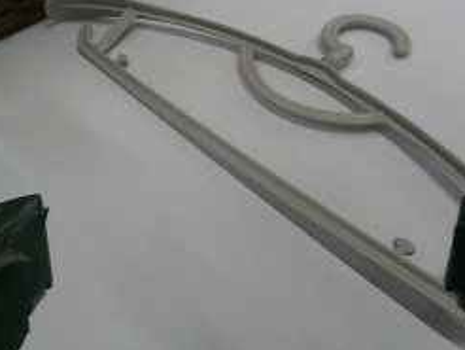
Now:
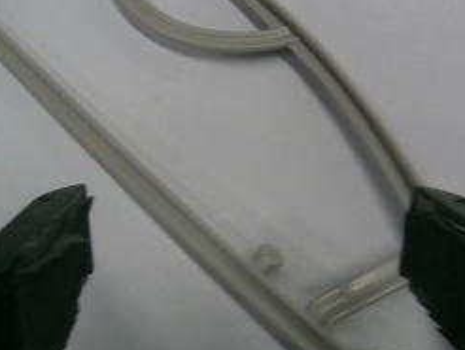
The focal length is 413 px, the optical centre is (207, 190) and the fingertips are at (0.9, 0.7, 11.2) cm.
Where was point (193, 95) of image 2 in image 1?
[318, 151]
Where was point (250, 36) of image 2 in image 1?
[356, 115]
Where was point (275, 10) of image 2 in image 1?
[370, 100]
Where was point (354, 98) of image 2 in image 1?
[441, 152]
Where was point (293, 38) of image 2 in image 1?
[388, 118]
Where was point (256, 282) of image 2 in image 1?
[399, 262]
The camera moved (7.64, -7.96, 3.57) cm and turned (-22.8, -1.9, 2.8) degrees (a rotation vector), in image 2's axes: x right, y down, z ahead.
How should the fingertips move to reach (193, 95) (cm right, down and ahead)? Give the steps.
Same point in image 1: (318, 151)
Lens distortion: small
With the camera's turn undone = (318, 151) rotated by (22.8, 1.9, -2.8) degrees = (342, -40)
Disparity in x = 342 - 193 = 149 px
Pixels from centre = 342 - 207 = 135 px
Depth = (focal length · move right - pixels from centre · move ahead) / disparity = (413 · 7.64 - 135 · 3.57) / 149 = (3155.32 - 481.95) / 149 = 2673.37 / 149 = 17.9 cm
Right of the camera = (x - centre x) · depth / focal length = (193 - 207) · 17.9 / 413 = -0.6 cm
Down from the camera = (y - centre y) · depth / focal length = (95 - 190) · 17.9 / 413 = -4.1 cm
Offset = (right, down, depth) - fingertips = (-0.6, -4.1, 17.9) - (0.9, 0.7, 11.2) = (-1.5, -4.8, 6.7) cm
Is that point where the fingertips would close? no
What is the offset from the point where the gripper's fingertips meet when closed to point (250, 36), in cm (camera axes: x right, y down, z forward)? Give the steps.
Same point in image 1: (356, 115)
Lens distortion: small
With the camera's turn undone = (356, 115) rotated by (22.8, 1.9, -2.8) degrees = (391, -92)
Disparity in x = 391 - 250 = 141 px
Pixels from centre = 391 - 207 = 184 px
Depth = (focal length · move right - pixels from centre · move ahead) / disparity = (413 · 7.64 - 184 · 3.57) / 141 = (3155.32 - 656.88) / 141 = 2498.44 / 141 = 17.7 cm
Right of the camera = (x - centre x) · depth / focal length = (250 - 207) · 17.7 / 413 = 1.8 cm
Down from the camera = (y - centre y) · depth / focal length = (36 - 190) · 17.7 / 413 = -6.6 cm
Offset = (right, down, depth) - fingertips = (1.8, -6.6, 17.7) - (0.9, 0.7, 11.2) = (0.9, -7.3, 6.5) cm
Is that point where the fingertips would close? no
